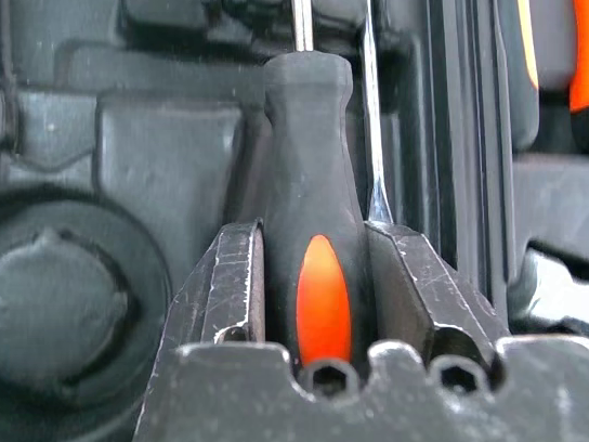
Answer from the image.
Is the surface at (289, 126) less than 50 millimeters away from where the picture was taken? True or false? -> false
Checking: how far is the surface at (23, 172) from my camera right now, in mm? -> 93 millimeters
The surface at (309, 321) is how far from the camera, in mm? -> 75 millimeters
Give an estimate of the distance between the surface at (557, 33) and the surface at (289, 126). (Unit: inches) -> 4.4 inches
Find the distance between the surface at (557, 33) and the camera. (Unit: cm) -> 14.3 centimeters
